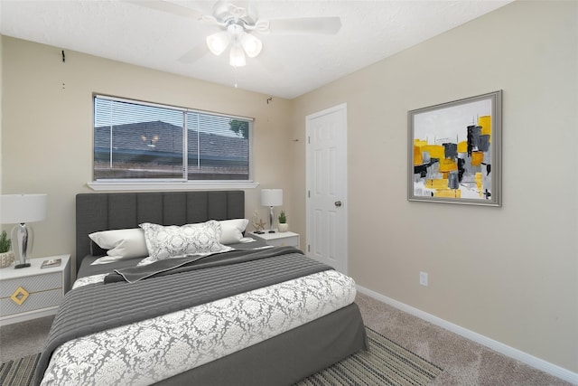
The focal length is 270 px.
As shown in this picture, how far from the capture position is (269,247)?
270cm

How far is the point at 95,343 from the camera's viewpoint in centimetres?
121

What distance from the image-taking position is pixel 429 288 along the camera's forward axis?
2.60 metres

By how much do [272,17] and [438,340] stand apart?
2.98 meters

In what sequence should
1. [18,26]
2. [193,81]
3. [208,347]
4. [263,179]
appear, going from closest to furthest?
[208,347]
[18,26]
[193,81]
[263,179]

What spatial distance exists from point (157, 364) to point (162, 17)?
2.45 m

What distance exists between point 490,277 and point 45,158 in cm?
418

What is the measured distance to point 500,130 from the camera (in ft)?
6.86

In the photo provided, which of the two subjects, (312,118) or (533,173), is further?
(312,118)

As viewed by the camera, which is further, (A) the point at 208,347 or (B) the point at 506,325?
(B) the point at 506,325

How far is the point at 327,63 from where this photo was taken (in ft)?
10.0

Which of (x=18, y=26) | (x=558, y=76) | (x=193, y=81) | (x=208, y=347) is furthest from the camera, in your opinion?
(x=193, y=81)

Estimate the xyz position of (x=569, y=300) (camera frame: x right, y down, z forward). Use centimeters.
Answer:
(187, 72, 181)

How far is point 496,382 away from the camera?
70.4 inches

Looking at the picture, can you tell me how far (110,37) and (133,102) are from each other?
31.0 inches

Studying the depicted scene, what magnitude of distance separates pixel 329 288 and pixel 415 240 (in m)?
1.29

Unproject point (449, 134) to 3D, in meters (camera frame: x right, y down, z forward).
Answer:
(1.41, -0.52, 2.40)

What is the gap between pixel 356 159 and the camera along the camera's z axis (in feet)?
10.9

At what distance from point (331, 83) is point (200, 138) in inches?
75.1

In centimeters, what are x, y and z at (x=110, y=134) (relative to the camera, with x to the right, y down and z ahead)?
(-202, -66, 308)

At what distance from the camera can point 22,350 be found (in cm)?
211

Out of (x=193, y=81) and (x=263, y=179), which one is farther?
(x=263, y=179)

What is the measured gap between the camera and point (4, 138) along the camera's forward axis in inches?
99.1
